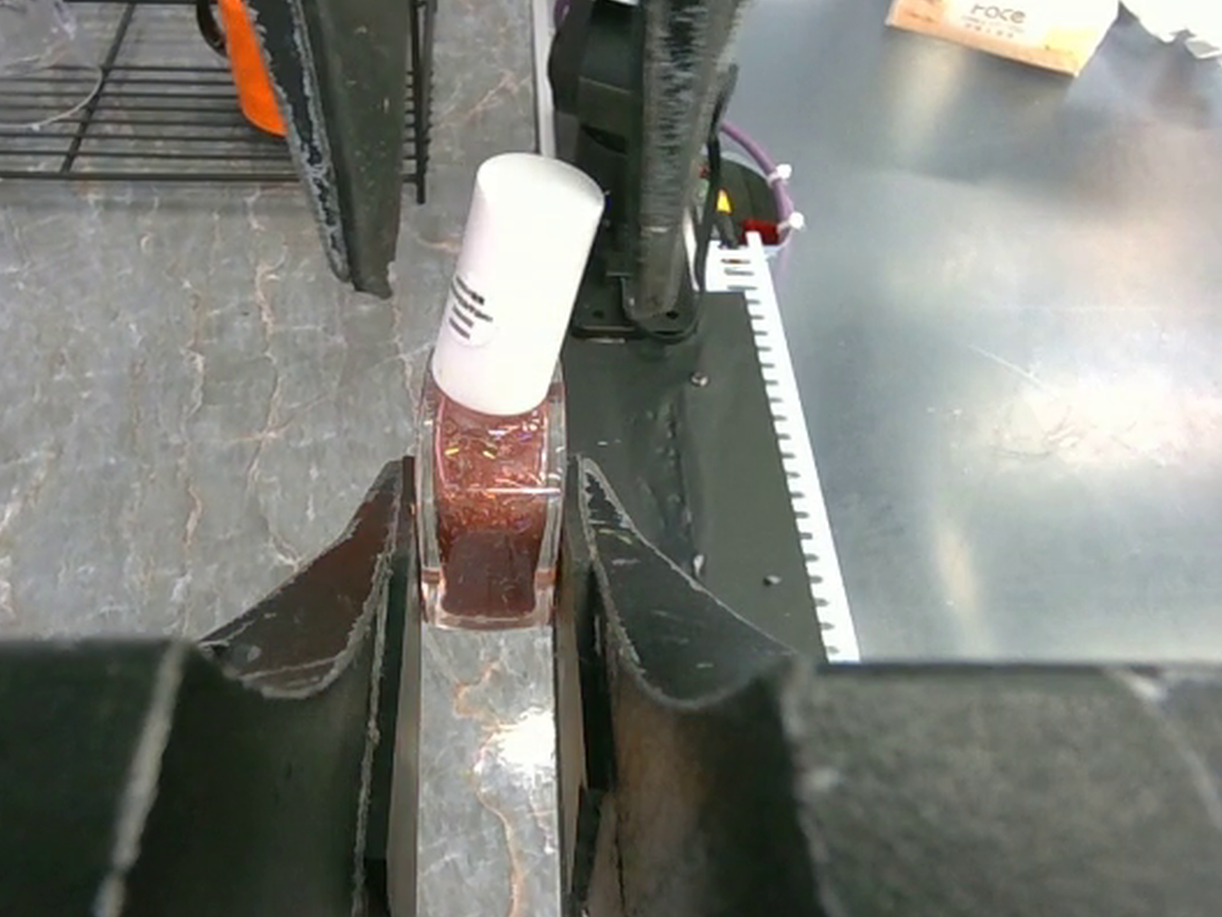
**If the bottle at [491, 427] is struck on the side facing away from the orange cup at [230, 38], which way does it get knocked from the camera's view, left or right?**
left

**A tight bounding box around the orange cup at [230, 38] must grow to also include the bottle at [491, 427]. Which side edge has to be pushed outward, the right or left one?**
right

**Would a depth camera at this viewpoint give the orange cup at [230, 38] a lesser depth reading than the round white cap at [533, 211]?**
no

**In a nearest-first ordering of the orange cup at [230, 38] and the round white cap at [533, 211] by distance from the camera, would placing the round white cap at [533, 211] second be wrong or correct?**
wrong

